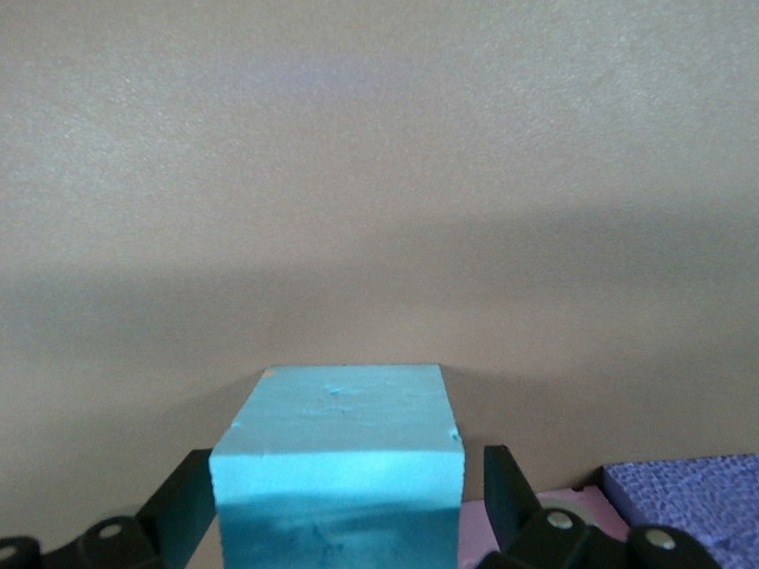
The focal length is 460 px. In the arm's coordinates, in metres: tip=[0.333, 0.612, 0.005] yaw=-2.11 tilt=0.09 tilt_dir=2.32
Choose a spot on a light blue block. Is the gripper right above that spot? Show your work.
Light blue block: pixel (338, 462)
Going straight down, the gripper lands at: (351, 453)
Gap right in the picture ≈ 0.001 m
Gap up in the picture ≈ 0.029 m
Picture right, in the arm's axes = (cos(yaw), sin(yaw)) = (cos(-2.11), sin(-2.11)) = (-0.513, -0.858)
Picture up, in the arm's axes = (-sin(yaw), cos(yaw)) = (0.858, -0.513)
Move = gap right × picture right + gap up × picture up = 0.001 × (-0.513, -0.858) + 0.029 × (0.858, -0.513) = (0.024, -0.016) m
New position = tip + move = (0.333, 0.612) + (0.024, -0.016) = (0.357, 0.596) m
Length of the move = √(0.024² + (-0.016)²) = 0.029 m
Lined up (within 0.02 m)? 0.029 ≥ 0.02, so no
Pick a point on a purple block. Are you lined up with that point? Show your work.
Purple block: pixel (702, 497)
Going straight down, the gripper lands at: (351, 453)
Gap right in the picture ≈ 0.121 m
Gap up in the picture ≈ -0.013 m
Picture right, in the arm's axes = (cos(yaw), sin(yaw)) = (cos(-2.11), sin(-2.11)) = (-0.513, -0.858)
Picture up, in the arm's axes = (-sin(yaw), cos(yaw)) = (0.858, -0.513)
Move = gap right × picture right + gap up × picture up = 0.121 × (-0.513, -0.858) + (-0.013) × (0.858, -0.513) = (-0.073, -0.097) m
New position = tip + move = (0.333, 0.612) + (-0.073, -0.097) = (0.260, 0.515) m
Length of the move = √((-0.073)² + (-0.097)²) = 0.121 m
Lined up (within 0.02 m)? 0.121 ≥ 0.02, so no
